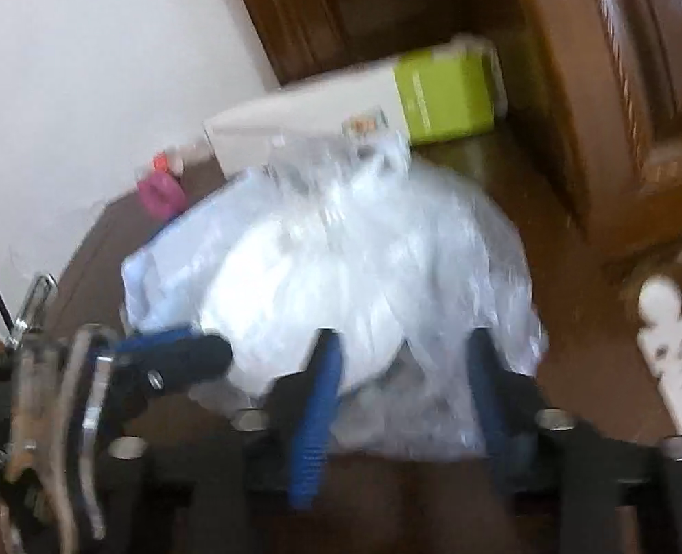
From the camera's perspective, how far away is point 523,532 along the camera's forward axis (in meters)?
0.106

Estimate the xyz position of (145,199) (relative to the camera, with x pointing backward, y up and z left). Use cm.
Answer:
(-34.5, 6.3, 17.7)

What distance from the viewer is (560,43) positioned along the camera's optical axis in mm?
160

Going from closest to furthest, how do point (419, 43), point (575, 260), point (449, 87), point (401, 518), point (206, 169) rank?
1. point (401, 518)
2. point (575, 260)
3. point (449, 87)
4. point (419, 43)
5. point (206, 169)

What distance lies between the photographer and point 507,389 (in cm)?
8.7

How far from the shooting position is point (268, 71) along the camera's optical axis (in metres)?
0.365

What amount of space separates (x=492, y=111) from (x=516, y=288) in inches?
6.82

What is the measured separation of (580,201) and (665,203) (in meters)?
0.054

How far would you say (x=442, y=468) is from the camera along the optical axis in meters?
0.132

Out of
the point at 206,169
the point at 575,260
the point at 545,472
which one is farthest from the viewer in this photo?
the point at 206,169

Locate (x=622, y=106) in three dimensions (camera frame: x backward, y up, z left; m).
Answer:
(-0.164, 0.084, -0.140)

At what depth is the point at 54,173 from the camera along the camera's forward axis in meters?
0.451

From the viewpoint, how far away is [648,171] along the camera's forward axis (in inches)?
6.83

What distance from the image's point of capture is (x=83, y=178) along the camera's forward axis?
45.7 cm

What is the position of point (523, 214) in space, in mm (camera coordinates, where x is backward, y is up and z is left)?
(-197, 31, -92)

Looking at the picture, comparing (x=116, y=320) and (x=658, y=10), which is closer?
(x=658, y=10)

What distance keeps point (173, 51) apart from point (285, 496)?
1.345 feet

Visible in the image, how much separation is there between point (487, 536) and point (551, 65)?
8.02 inches

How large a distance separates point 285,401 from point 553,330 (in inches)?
4.34

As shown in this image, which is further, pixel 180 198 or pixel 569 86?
pixel 180 198

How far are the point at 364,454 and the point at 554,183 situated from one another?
0.556 feet

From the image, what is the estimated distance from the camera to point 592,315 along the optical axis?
0.144 metres

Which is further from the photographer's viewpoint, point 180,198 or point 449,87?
point 180,198
